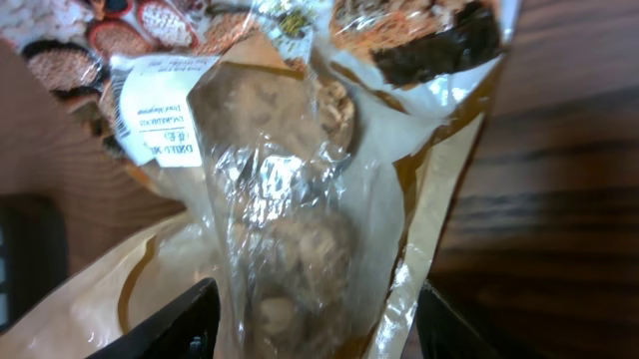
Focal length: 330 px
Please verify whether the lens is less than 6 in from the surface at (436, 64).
yes
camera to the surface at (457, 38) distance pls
about 8.6 cm
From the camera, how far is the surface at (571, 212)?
about 7.8 cm
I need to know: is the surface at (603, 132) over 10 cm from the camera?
no
